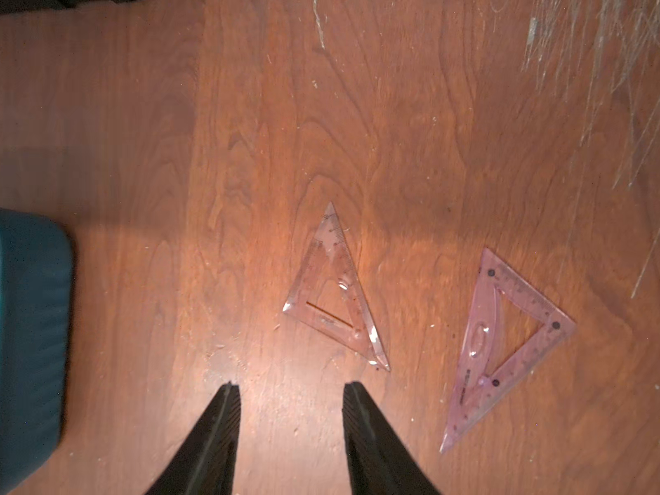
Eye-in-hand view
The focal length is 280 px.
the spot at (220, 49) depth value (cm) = 21.9
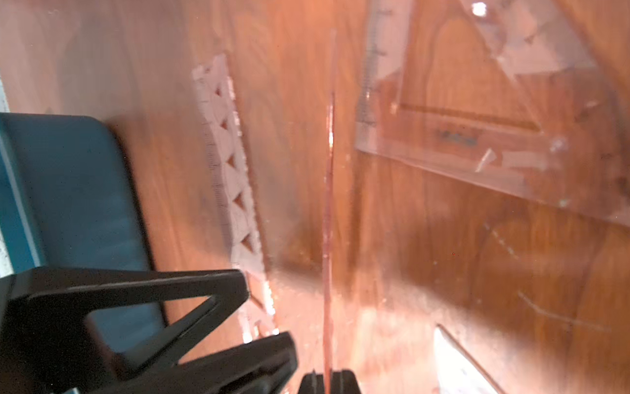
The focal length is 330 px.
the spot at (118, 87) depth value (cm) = 23.5
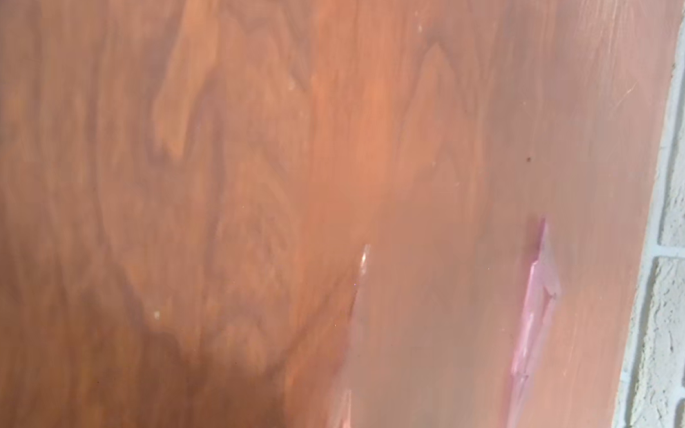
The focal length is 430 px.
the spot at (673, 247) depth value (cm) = 55.8
